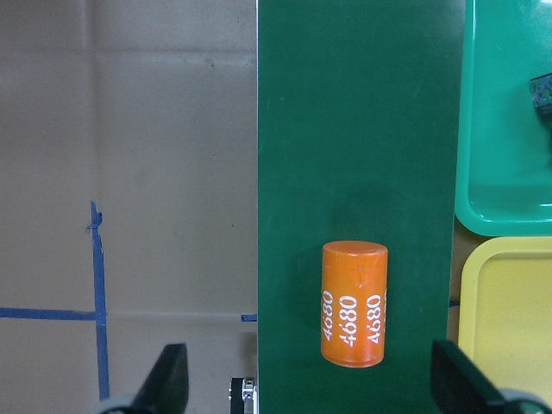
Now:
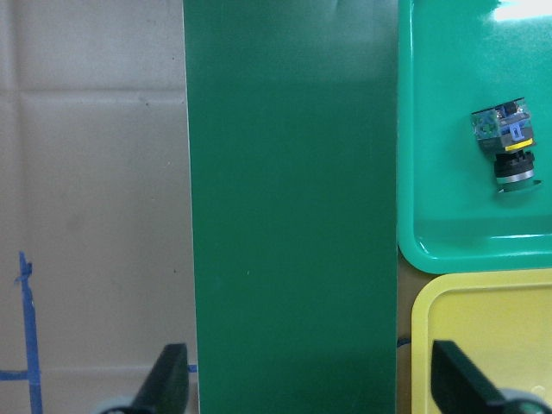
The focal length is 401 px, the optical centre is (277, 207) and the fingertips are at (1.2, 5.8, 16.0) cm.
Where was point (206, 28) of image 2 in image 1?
out of view
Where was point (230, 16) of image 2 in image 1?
out of view
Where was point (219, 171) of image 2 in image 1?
[285, 125]
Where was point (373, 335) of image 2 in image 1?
[427, 289]
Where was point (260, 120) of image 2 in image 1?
[327, 76]
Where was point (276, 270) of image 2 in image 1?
[335, 222]
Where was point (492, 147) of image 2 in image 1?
[550, 113]
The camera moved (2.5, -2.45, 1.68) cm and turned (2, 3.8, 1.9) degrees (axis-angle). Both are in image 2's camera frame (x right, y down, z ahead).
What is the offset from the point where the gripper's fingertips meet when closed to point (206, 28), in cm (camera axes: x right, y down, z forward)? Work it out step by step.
In image 1: out of view, so can't triangulate
Depth by eye ≈ 27.0 cm
Right of the camera = (x - centre x) × depth / focal length = (206 - 277) × 27.0 / 401 = -4.8 cm
Down from the camera = (y - centre y) × depth / focal length = (28 - 207) × 27.0 / 401 = -12.1 cm
Offset = (right, down, depth) - fingertips = (-4.8, -12.1, 27.0) - (1.2, 5.8, 16.0) = (-6.0, -17.9, 11.0) cm
Between the fingers? no
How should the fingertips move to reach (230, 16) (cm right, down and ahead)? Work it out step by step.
In image 1: out of view, so can't triangulate
Depth by eye ≈ 27.0 cm
Right of the camera = (x - centre x) × depth / focal length = (230 - 277) × 27.0 / 401 = -3.2 cm
Down from the camera = (y - centre y) × depth / focal length = (16 - 207) × 27.0 / 401 = -12.9 cm
Offset = (right, down, depth) - fingertips = (-3.2, -12.9, 27.0) - (1.2, 5.8, 16.0) = (-4.4, -18.7, 11.0) cm
Between the fingers? no
